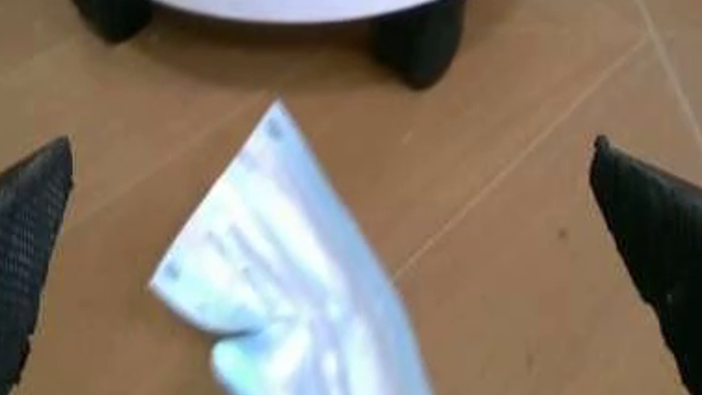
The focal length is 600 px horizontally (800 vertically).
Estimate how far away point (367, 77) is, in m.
0.418
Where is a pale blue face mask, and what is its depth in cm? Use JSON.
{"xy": [274, 271], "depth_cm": 29.2}
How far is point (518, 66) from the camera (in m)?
0.416
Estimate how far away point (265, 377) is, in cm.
27.9
